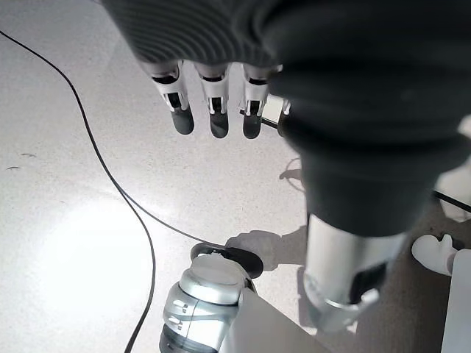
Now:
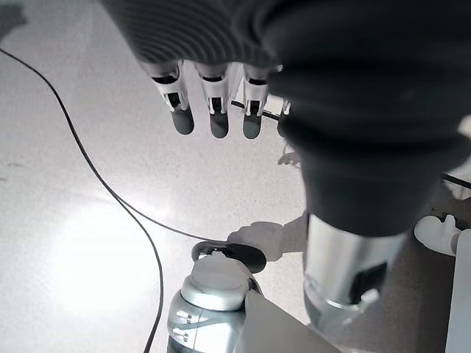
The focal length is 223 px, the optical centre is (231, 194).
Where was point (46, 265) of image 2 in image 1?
[47, 254]
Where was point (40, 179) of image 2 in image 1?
[51, 170]
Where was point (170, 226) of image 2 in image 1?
[171, 226]
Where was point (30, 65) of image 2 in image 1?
[54, 63]
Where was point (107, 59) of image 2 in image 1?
[127, 63]
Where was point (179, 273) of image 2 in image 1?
[176, 271]
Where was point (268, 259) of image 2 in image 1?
[265, 266]
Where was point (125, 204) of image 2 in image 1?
[130, 201]
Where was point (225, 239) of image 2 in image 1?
[224, 243]
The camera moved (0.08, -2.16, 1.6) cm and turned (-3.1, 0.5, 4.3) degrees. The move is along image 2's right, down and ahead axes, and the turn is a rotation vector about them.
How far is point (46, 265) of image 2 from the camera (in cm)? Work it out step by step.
In image 1: (47, 254)
Lens distortion: small
Without the rotation = (47, 254) rotated by (3.1, -0.5, -4.3) degrees = (51, 255)
Parallax in y = 255 − 265 = -10 px
Pixels from centre = 255 − 194 = 61 px
Depth = (focal length × move down − pixels from centre × move ahead) / parallax = (223 × (-2.16) − 61 × 1.6) / (-10) = (-481.68 − 97.6) / (-10) = -579.28 / (-10) = 57.9 cm
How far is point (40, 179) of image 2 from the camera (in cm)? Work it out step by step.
In image 1: (51, 170)
Lens distortion: small
Without the rotation = (51, 170) rotated by (3.1, -0.5, -4.3) degrees = (45, 171)
Parallax in y = 171 − 179 = -8 px, too small to triangulate
Depth by eye ≈ 59.7 cm
